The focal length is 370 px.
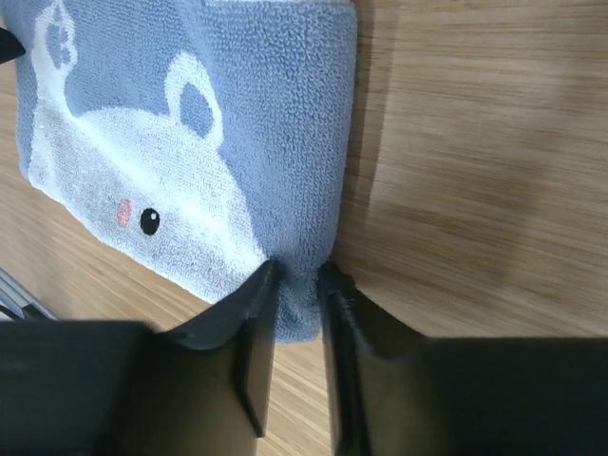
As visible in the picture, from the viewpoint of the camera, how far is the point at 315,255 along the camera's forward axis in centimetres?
13.2

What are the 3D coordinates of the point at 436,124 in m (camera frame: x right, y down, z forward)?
(0.039, -0.030, 0.109)

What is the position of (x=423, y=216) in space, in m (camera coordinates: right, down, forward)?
(0.038, -0.004, 0.121)

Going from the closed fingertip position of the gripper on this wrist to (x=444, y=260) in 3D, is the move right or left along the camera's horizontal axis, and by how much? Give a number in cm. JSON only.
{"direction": "right", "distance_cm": 4.8}

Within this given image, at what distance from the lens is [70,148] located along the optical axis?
0.202 m

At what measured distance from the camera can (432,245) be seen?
0.122 meters

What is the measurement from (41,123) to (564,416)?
263mm

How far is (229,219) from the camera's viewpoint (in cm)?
14.9

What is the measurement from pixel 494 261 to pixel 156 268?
0.489 feet

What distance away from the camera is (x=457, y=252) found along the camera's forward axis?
11.8 centimetres

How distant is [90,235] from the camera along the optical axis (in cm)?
28.4

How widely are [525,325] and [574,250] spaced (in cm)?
2.8

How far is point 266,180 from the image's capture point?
130 millimetres

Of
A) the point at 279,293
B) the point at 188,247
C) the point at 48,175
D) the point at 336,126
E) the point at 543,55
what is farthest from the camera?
the point at 48,175

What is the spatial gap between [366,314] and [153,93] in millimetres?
124

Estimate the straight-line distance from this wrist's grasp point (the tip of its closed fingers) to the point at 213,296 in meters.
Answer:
0.045

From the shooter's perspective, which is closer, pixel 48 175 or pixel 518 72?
pixel 518 72

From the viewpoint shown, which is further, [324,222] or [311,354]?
[311,354]

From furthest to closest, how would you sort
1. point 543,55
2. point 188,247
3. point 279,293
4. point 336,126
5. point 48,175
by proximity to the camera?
point 48,175, point 188,247, point 279,293, point 336,126, point 543,55

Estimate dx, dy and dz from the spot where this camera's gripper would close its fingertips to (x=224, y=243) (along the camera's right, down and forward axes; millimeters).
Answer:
(-31, -11, 6)

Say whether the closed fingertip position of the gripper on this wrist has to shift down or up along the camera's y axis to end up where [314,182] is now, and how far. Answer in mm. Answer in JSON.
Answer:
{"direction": "up", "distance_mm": 33}

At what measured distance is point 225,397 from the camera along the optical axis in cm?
6.2

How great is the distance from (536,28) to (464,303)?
81mm

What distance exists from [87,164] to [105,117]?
1.44 inches

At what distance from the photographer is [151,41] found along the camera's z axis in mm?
143

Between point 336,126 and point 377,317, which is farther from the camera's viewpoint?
point 336,126

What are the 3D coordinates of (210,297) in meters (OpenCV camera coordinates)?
(-0.043, 0.032, 0.169)
